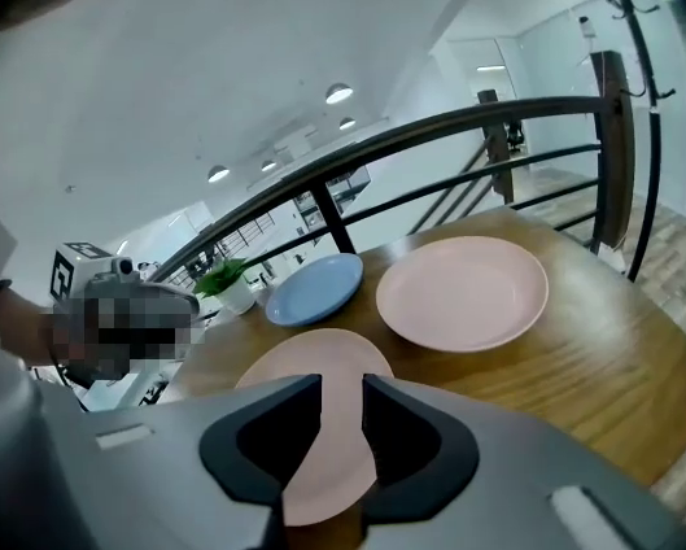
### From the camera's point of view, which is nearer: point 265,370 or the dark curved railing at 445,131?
Point 265,370.

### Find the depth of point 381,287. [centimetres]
Roughly 32.9 centimetres.

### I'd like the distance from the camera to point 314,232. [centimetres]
Roughly 76.5 centimetres.

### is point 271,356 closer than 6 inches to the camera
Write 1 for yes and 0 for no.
0

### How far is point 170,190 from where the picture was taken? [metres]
Roughly 3.613 metres.

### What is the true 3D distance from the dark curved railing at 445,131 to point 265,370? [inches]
Roughly 31.9 inches.

